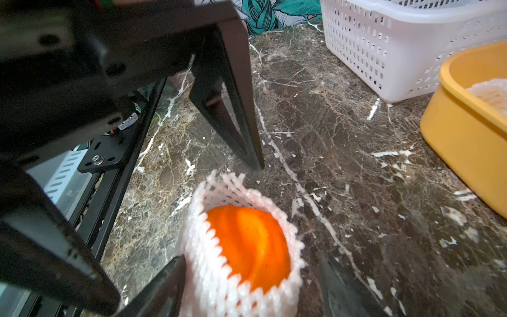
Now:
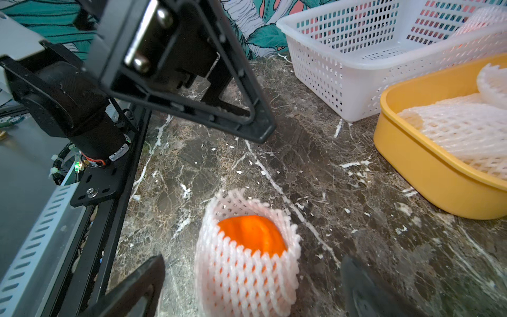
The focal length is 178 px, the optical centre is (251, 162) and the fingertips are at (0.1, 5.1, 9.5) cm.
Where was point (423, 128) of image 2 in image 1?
[506, 108]
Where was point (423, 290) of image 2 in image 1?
out of view
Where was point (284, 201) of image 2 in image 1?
[298, 190]
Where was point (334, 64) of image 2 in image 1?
[379, 24]
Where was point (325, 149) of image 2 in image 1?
[354, 133]
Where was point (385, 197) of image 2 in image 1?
[428, 199]
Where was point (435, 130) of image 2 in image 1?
out of view
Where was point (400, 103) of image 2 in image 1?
[468, 77]
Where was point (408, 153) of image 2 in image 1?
[472, 143]
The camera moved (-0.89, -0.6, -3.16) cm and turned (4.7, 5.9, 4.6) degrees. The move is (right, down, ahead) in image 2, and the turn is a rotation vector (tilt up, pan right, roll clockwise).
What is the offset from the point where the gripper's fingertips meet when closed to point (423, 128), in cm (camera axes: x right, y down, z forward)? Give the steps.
Match in image 1: (506, 108)
Lens distortion: small
Without the rotation = (506, 108) rotated by (-4.7, -5.9, -4.6) degrees = (449, 113)
Shift in x = 449 - 423 = 26 px
Pixels from centre = 449 - 251 = 198 px
Depth = (focal length * move right - pixels from centre * move ahead) / shift = (178 * (-0.89) - 198 * (-3.16)) / 26 = (-158.42 - (-625.68)) / 26 = 467.26 / 26 = 18.0 cm
Right of the camera: about 17.6 cm
Down from the camera: about -3.3 cm
From the fingertips = (right, down, depth) - fingertips = (17.6, -3.3, 18.0) - (0.1, 5.1, 9.5) = (17.5, -8.4, 8.5) cm
Between the fingers? no
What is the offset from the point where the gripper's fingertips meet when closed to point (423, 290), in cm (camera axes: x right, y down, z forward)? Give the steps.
Match in image 1: out of view, so can't triangulate
Depth by eye: about 15.1 cm
Right of the camera: about 14.8 cm
Down from the camera: about 10.1 cm
From the fingertips = (right, down, depth) - fingertips = (14.8, 10.1, 15.1) - (0.1, 5.1, 9.5) = (14.7, 5.0, 5.6) cm
Between the fingers? no
